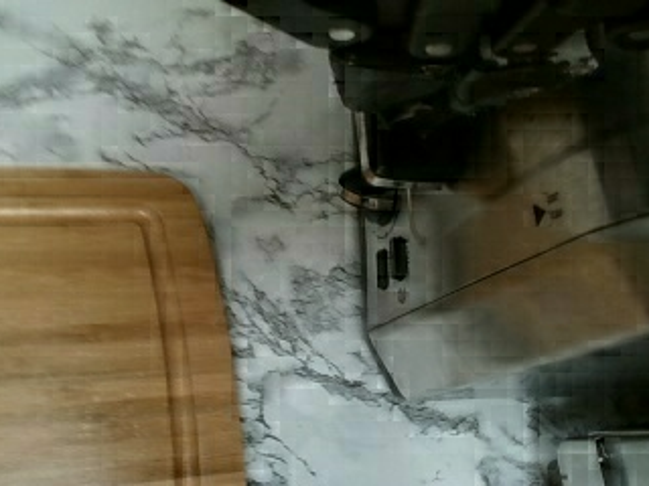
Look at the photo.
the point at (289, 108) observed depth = 12.2 inches
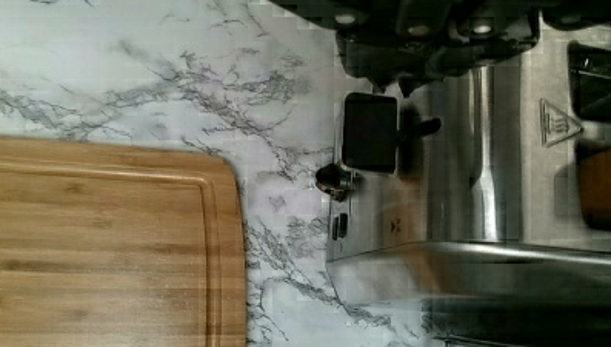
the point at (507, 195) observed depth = 7.7 inches
